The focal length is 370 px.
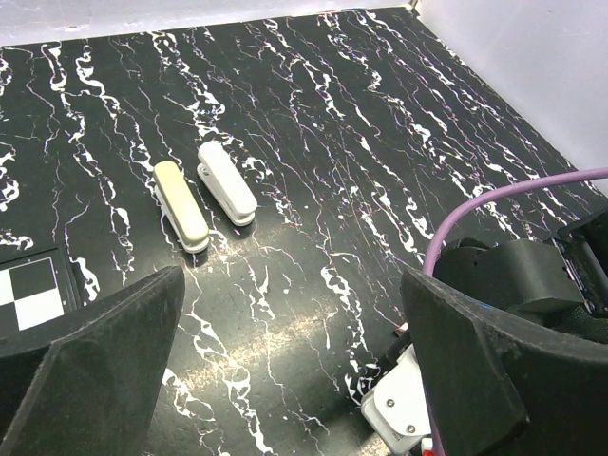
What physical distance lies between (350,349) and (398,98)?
47.8 cm

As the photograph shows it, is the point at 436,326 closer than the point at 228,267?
Yes

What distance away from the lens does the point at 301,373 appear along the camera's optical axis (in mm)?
388

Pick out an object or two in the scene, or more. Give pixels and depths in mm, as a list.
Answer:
- white stapler [226, 182]: 440 mm
- checkerboard card [33, 290]: 351 mm
- beige stapler [181, 205]: 409 mm

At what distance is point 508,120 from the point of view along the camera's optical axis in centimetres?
72.8

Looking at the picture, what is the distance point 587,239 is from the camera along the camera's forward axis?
23.2 centimetres

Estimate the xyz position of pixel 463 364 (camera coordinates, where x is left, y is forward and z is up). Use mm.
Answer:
(-43, 96, -35)

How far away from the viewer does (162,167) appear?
423mm

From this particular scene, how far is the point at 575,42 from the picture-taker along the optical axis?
659 mm

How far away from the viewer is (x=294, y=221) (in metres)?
0.486

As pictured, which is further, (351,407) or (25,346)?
(351,407)

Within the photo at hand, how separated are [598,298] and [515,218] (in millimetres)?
407

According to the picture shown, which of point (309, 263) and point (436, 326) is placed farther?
point (309, 263)

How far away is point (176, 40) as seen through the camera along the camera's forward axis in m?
0.625

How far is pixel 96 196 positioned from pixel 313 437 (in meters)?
0.361

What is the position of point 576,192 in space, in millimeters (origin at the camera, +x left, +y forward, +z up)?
(-498, 656, 69)

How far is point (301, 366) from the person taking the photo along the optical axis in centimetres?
39.2

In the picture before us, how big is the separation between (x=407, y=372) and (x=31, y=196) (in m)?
0.438
